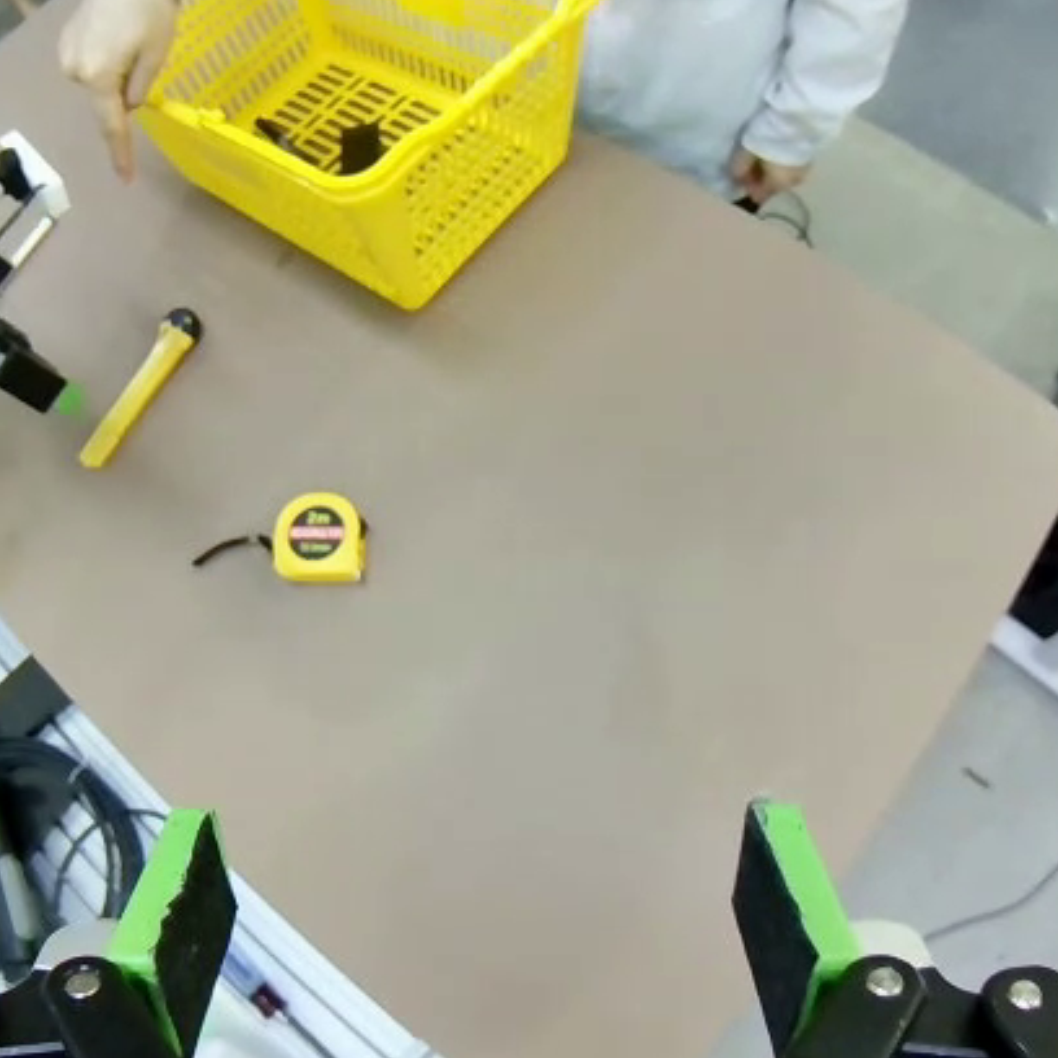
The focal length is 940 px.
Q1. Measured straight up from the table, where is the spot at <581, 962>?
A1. 0.0 centimetres

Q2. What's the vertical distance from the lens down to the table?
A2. 57.4 centimetres

